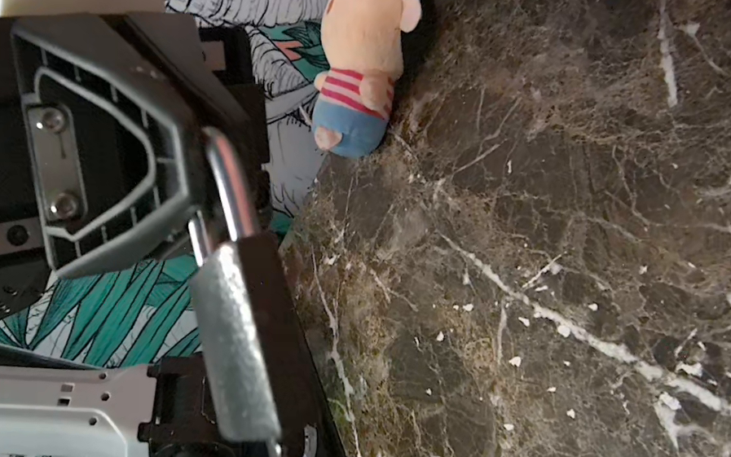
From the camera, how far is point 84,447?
15.50 inches

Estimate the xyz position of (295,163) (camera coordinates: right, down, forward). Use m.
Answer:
(-0.098, -0.081, 0.717)

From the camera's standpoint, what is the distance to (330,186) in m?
0.630

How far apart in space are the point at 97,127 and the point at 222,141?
0.061 m

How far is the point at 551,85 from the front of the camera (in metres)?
0.390

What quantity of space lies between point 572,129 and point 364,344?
232 millimetres

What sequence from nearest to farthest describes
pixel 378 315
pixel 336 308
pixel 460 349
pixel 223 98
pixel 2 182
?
pixel 223 98 < pixel 2 182 < pixel 460 349 < pixel 378 315 < pixel 336 308

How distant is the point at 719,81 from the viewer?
0.975 ft

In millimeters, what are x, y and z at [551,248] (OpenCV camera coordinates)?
(108, 10, 351)

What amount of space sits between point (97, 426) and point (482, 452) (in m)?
0.272

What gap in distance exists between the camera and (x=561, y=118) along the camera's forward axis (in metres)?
0.373

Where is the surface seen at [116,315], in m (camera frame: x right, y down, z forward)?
(-0.352, 0.114, 0.729)

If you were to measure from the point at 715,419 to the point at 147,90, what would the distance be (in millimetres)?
262

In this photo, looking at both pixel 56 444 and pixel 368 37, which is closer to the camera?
pixel 56 444

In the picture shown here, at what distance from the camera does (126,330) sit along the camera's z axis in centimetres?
74.4

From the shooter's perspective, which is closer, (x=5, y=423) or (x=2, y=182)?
(x=2, y=182)

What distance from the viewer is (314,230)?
631 mm

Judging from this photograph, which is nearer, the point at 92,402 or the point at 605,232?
the point at 605,232

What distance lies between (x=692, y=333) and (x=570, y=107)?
0.154 meters

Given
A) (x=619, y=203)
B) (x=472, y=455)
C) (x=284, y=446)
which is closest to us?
(x=284, y=446)

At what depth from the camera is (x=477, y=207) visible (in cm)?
41.6

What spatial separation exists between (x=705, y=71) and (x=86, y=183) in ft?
0.999

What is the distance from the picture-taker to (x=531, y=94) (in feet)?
1.320
